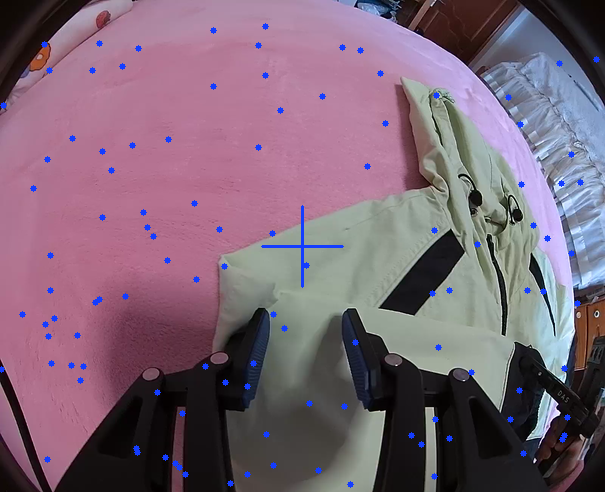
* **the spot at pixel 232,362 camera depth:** 8 centimetres
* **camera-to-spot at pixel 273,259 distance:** 12 centimetres
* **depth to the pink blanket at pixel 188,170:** 14 centimetres
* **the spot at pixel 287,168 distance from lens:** 16 centimetres
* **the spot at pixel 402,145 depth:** 20 centimetres
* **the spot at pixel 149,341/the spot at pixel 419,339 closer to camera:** the spot at pixel 149,341
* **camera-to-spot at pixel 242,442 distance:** 9 centimetres
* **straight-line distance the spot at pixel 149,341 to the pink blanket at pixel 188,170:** 11 centimetres
